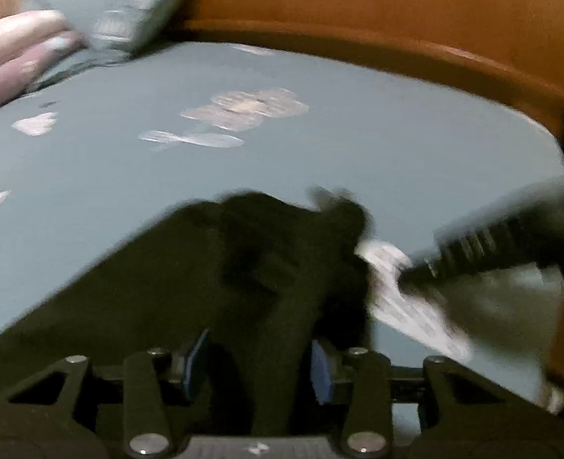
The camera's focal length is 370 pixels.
pixel (382, 65) depth: 629mm
camera-to-pixel (530, 117) distance: 496mm
pixel (99, 66) depth value: 778mm
pixel (111, 78) depth value: 673mm
less depth (pixel (211, 178) vs pixel (262, 107)): Pixel (211, 178)
pixel (54, 121) z distance from camera: 508mm
pixel (99, 66) to pixel (54, 121) dist: 364mm
